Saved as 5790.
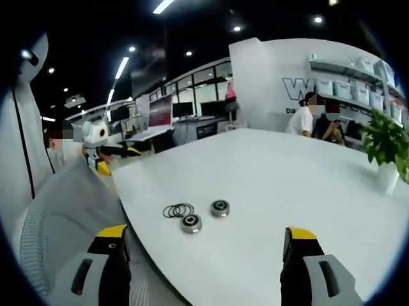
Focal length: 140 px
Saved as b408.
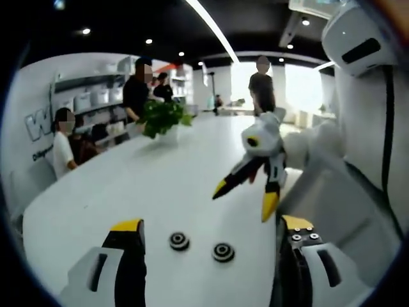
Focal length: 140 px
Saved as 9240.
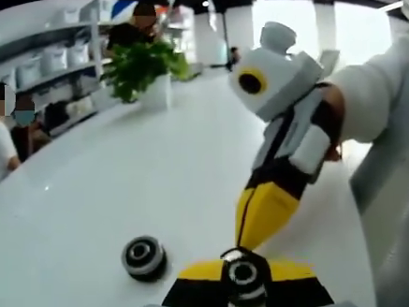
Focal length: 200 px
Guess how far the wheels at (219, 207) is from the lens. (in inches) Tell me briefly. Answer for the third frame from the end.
Approximately 10.9 inches.
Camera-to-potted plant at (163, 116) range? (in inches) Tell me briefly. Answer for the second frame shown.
Roughly 28.7 inches.
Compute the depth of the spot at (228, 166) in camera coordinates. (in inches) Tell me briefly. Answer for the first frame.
Somewhere near 19.7 inches.
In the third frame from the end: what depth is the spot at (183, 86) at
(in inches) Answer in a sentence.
The spot at (183, 86) sits about 158.4 inches away.
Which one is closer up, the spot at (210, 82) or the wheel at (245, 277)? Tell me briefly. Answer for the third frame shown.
Going with the wheel at (245, 277).
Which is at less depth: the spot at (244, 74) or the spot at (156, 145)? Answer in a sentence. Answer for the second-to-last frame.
The spot at (156, 145) is closer.
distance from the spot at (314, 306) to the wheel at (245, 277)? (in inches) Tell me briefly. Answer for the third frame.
Roughly 3.2 inches.
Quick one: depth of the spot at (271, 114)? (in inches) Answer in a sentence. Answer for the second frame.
The depth is 9.1 inches.
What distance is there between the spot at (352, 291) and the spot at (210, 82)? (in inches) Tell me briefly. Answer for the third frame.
~52.7 inches
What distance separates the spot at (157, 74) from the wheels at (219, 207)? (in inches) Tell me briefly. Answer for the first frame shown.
Roughly 29.9 inches in a straight line.
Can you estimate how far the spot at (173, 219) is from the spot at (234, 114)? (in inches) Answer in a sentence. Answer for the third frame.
That's roughly 14.7 inches.
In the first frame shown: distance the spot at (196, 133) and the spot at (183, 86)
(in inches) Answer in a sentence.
It's about 106.8 inches.
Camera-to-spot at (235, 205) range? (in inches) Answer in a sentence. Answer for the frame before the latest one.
It's roughly 13.5 inches from the lens.
